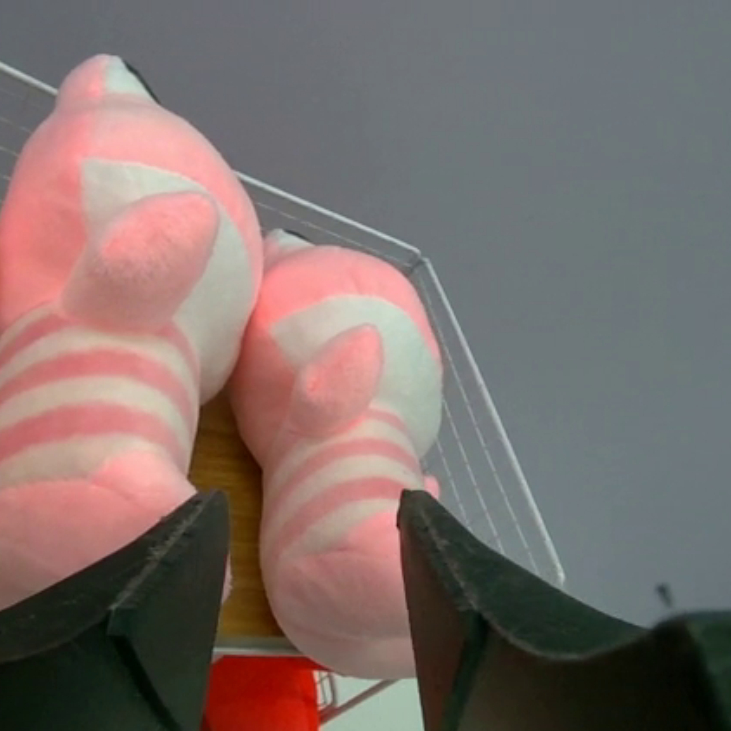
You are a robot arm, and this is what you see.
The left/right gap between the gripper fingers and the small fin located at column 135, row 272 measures 4.4 cm to the left.
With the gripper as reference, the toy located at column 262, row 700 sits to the left.
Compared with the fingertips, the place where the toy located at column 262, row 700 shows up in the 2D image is lower.
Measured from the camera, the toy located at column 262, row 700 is 33.5 cm away.
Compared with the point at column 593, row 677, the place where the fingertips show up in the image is higher.
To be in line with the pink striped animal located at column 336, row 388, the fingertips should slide 0.5 cm to the right.
